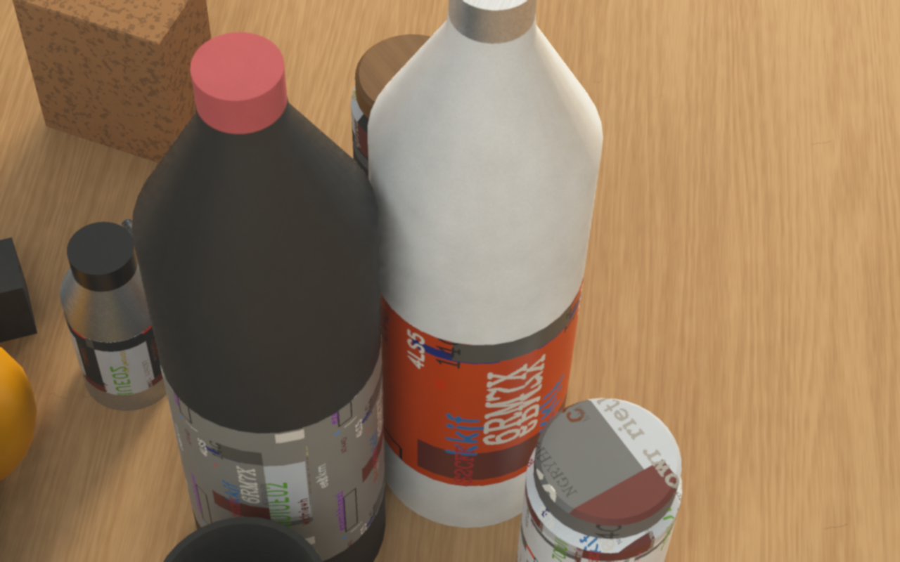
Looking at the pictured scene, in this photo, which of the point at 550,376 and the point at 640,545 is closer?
the point at 640,545

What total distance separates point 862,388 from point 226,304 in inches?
15.37

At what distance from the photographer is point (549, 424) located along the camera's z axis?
26.42 inches

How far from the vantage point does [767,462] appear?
31.97 inches

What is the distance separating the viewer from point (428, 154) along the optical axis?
1.950 ft

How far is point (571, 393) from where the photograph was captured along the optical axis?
0.833m

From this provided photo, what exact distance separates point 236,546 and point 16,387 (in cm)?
15.5

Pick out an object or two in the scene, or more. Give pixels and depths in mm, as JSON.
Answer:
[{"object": "bottle", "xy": [110, 319], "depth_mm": 762}]

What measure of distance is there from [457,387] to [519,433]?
0.171 ft

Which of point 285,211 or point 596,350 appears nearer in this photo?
point 285,211

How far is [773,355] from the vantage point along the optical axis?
849mm

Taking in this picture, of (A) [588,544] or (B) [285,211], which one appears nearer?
(B) [285,211]

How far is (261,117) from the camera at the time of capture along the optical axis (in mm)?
537

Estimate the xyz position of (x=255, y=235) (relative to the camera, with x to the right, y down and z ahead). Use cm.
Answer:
(-6.5, -1.5, 56.1)

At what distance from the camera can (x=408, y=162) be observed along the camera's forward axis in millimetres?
601

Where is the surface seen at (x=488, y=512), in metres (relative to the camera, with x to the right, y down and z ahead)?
(0.018, 0.108, 0.778)

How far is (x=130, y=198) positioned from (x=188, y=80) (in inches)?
2.84

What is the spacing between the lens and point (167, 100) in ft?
2.840
